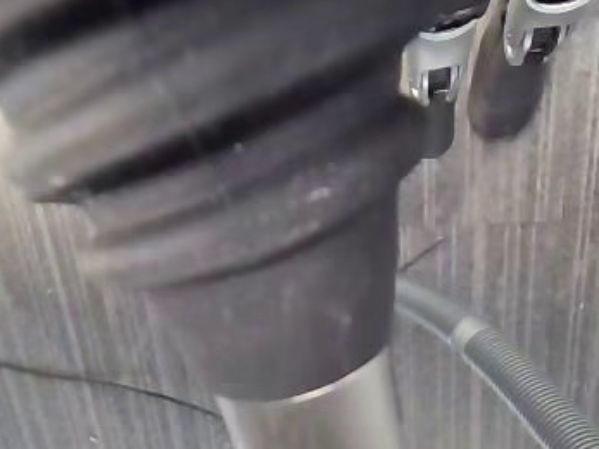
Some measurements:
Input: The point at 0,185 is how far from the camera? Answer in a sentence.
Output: The point at 0,185 has a depth from the camera of 76.4 centimeters.
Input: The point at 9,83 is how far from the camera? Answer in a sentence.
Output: The point at 9,83 has a depth from the camera of 5.5 centimeters.
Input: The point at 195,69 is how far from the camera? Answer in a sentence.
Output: The point at 195,69 has a depth from the camera of 5.1 centimeters.
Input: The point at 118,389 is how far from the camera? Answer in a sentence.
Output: The point at 118,389 has a depth from the camera of 82.2 centimeters.
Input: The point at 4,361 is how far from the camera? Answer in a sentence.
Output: The point at 4,361 has a depth from the camera of 86.0 centimeters.
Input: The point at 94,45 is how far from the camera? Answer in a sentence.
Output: The point at 94,45 has a depth from the camera of 5.1 centimeters.
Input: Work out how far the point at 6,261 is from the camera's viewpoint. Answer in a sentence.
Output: The depth of the point at 6,261 is 80.0 centimeters.
